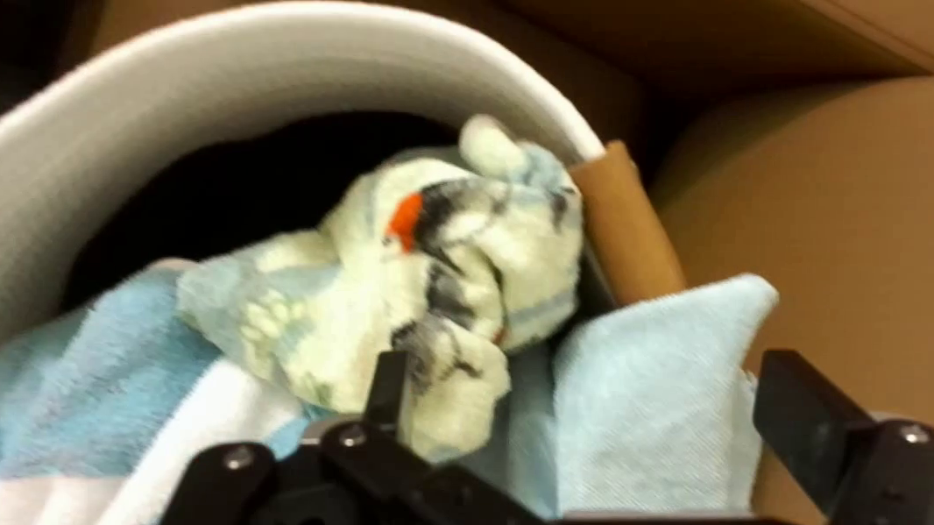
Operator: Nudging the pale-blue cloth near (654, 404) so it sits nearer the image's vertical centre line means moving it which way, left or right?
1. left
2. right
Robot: 1
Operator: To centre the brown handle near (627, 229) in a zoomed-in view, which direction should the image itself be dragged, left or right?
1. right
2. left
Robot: 2
